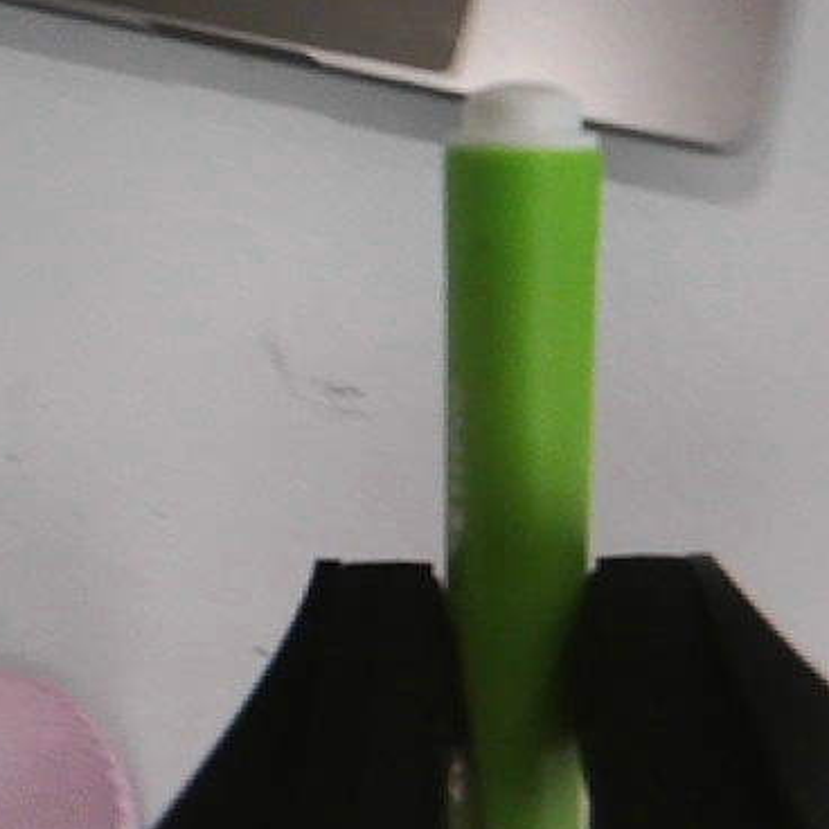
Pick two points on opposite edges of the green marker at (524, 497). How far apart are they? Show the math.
Real span ≈ 1.3 cm
Edges: (449, 497), (589, 497)
Span in the image = 589 - 449 = 140 px
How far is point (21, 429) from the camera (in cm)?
30.1
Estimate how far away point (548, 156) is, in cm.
9.1
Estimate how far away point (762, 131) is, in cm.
30.2
